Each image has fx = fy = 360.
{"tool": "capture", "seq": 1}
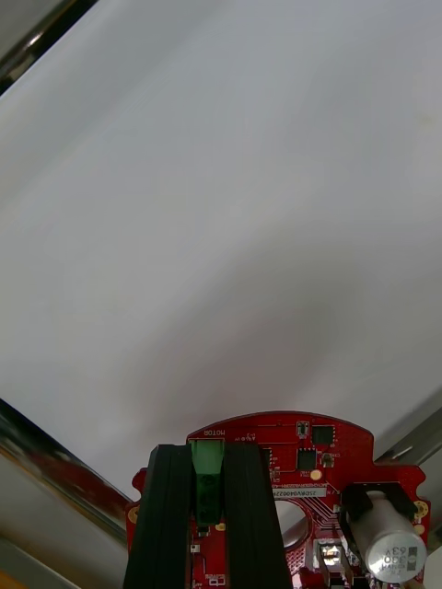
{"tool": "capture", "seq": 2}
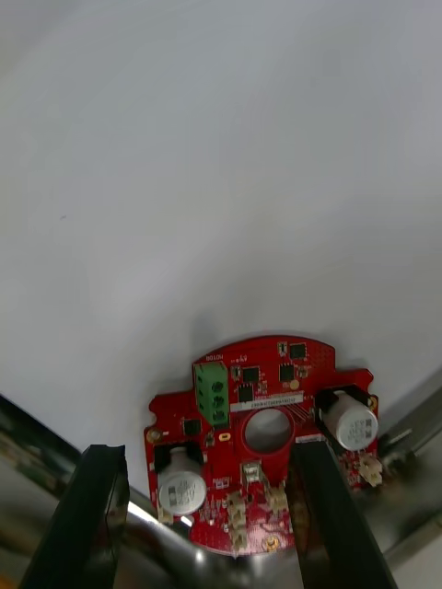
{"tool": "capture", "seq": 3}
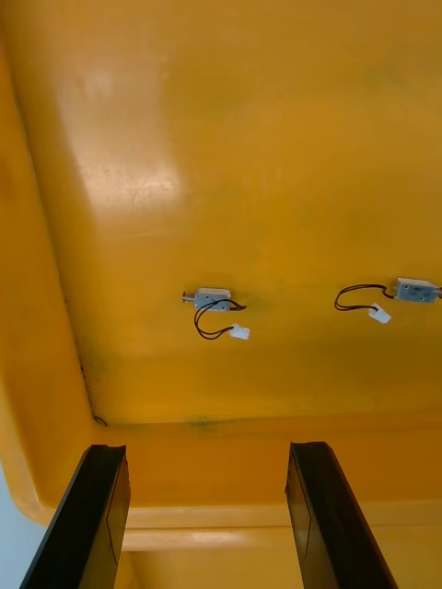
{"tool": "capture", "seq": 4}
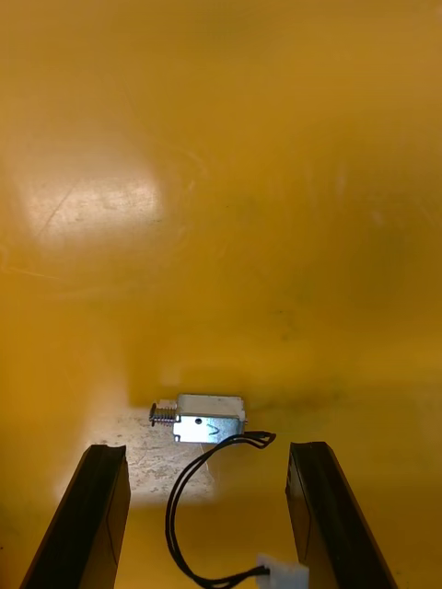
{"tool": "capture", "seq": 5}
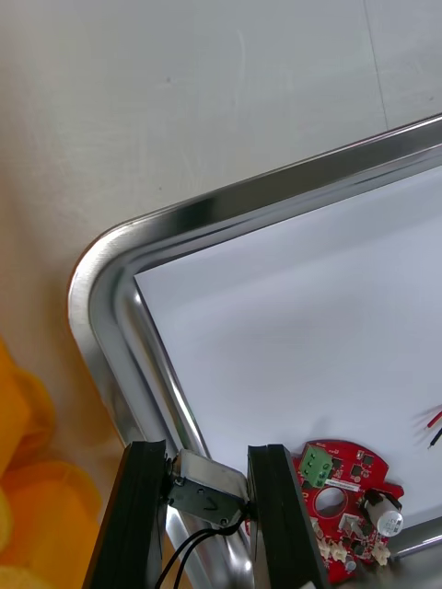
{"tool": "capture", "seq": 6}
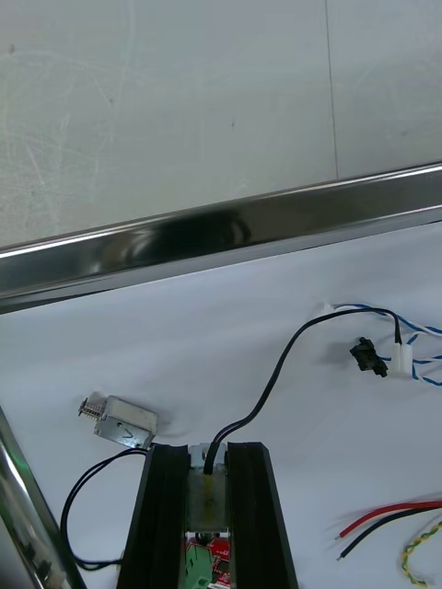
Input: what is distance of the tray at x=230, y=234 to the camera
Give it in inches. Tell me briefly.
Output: Close to 3.6 in.
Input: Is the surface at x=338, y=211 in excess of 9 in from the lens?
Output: no
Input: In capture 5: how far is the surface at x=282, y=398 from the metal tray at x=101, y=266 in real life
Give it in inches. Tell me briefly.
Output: Roughly 4.7 in.
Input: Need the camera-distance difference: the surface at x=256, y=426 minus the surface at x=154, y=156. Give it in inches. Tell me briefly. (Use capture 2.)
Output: The surface at x=256, y=426 is farther by 1.2 in.
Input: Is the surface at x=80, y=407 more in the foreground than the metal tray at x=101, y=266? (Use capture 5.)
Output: no
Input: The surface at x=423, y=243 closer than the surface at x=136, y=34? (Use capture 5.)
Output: no
